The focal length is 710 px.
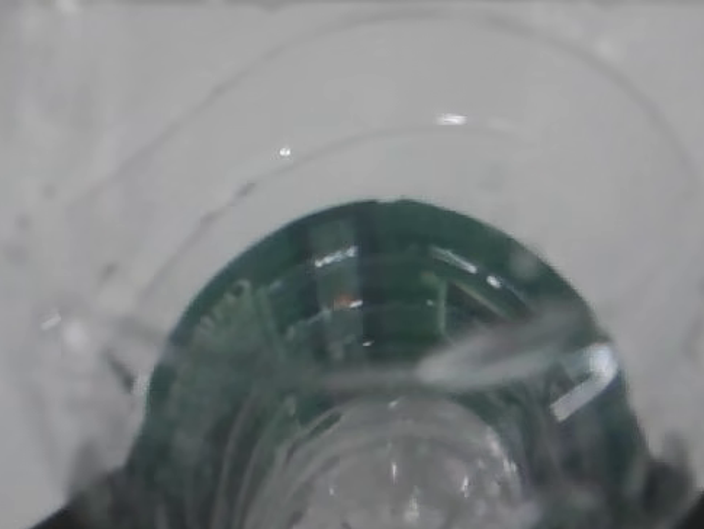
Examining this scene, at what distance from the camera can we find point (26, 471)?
0.180m

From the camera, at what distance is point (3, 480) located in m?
0.178

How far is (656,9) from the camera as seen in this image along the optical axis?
31.3 centimetres

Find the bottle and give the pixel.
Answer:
(386,407)

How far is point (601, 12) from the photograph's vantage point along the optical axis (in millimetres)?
317
